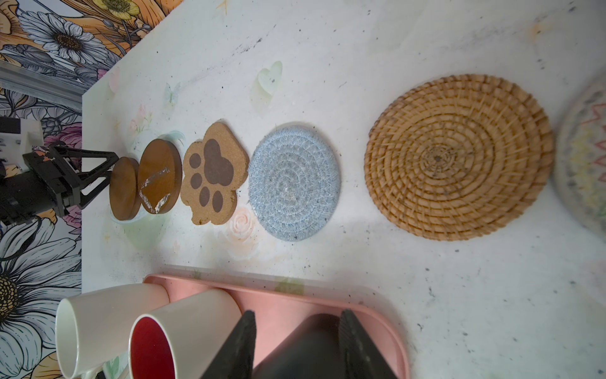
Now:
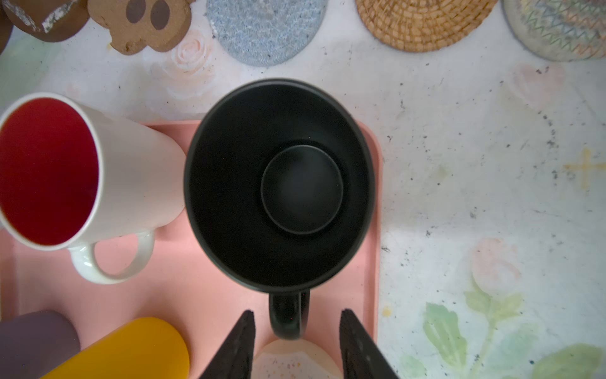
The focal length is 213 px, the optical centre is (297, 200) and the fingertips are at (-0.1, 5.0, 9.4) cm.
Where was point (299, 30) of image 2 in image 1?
[318, 214]
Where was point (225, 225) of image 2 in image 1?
out of view
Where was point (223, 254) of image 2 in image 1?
out of view
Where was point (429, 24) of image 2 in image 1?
[450, 214]
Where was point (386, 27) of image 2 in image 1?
[400, 214]
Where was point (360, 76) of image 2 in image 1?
[381, 256]
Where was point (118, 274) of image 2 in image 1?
out of view
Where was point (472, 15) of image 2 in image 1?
[506, 206]
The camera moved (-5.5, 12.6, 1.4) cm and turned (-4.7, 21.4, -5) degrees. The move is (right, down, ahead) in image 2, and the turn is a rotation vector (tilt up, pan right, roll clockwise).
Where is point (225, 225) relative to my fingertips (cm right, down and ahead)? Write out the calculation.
Match in image 1: out of view, so can't triangulate
Depth by eye ≈ 11.3 cm
Right of the camera = (x - centre x) * depth / focal length = (225 - 297) * 11.3 / 213 = -3.8 cm
Down from the camera = (y - centre y) * depth / focal length = (225 - 200) * 11.3 / 213 = 1.3 cm
Offset = (right, down, depth) - fingertips = (-3.8, 1.3, 11.3) - (-0.1, 5.0, 9.4) = (-3.7, -3.7, 1.9) cm
Between the fingers? no
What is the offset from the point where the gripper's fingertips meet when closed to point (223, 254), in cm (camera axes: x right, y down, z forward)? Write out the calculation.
Match in image 1: out of view, so can't triangulate
Depth by eye ≈ 9.6 cm
Right of the camera = (x - centre x) * depth / focal length = (223 - 297) * 9.6 / 213 = -3.3 cm
Down from the camera = (y - centre y) * depth / focal length = (254 - 200) * 9.6 / 213 = 2.4 cm
Offset = (right, down, depth) - fingertips = (-3.3, 2.4, 9.6) - (-0.1, 5.0, 9.4) = (-3.2, -2.6, 0.2) cm
Between the fingers? no
